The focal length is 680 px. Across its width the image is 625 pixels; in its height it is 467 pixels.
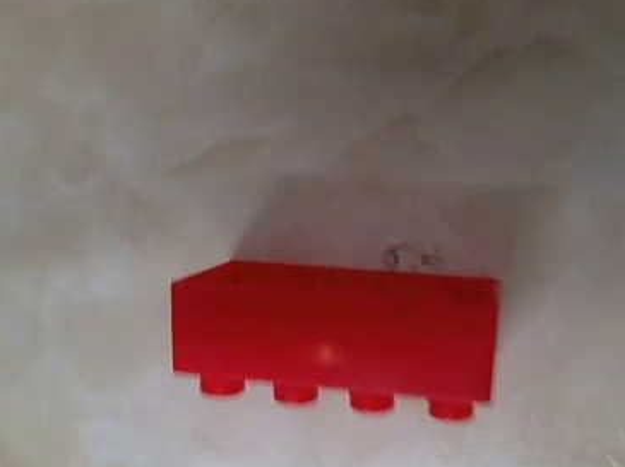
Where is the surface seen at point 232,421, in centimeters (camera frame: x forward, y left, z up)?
(16.8, 2.0, -4.7)

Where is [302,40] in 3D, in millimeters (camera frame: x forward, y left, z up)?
(154, 2, 42)

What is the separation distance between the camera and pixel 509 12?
142 millimetres

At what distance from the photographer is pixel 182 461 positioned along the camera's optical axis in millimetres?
172

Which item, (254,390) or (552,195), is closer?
(552,195)

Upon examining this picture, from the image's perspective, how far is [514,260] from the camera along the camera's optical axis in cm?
14.6

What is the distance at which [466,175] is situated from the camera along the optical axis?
14.7 cm

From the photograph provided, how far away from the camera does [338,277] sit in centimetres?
14.5

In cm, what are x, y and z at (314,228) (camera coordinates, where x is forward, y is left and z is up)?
(15.8, -0.1, 0.1)

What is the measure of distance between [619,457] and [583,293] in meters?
0.04

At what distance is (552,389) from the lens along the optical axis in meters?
0.15

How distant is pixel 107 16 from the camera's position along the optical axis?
6.54 inches

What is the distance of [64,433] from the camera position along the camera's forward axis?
7.11 inches

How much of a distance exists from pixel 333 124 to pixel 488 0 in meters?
0.04

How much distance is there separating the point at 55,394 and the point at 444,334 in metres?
0.11

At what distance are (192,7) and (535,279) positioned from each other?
98mm

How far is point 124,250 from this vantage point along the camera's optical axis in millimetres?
171

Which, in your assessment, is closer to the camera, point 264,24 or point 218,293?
point 218,293

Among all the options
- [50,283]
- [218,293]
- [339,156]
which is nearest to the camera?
[218,293]

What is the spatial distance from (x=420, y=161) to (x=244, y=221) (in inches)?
1.72

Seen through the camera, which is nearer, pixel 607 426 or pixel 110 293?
pixel 607 426

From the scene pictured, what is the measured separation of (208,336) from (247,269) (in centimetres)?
2.4

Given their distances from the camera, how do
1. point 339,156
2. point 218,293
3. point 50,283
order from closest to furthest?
1. point 218,293
2. point 339,156
3. point 50,283
